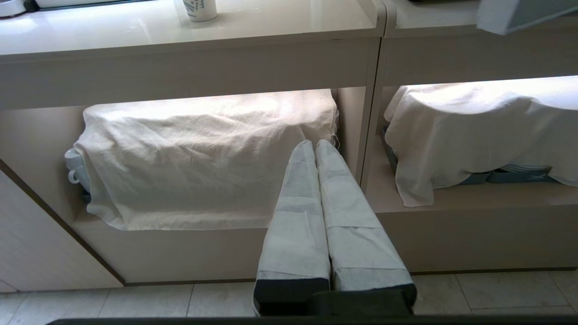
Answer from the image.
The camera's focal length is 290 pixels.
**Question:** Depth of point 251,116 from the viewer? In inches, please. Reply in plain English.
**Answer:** Point 251,116 appears at a camera distance of 31.9 inches.

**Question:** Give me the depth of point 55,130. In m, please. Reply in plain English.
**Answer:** From where the picture was taken, point 55,130 is about 0.791 metres away.

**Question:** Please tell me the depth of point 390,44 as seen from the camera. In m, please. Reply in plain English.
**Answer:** In this image, the depth of point 390,44 is roughly 0.485 metres.

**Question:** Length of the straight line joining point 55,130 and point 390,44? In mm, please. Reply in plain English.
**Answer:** Measured in 3D, the distance from point 55,130 to point 390,44 is 872 millimetres.

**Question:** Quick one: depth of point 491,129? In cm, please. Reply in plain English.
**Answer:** Point 491,129 sits 73.2 centimetres from the camera.

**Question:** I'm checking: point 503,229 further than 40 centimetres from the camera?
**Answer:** yes

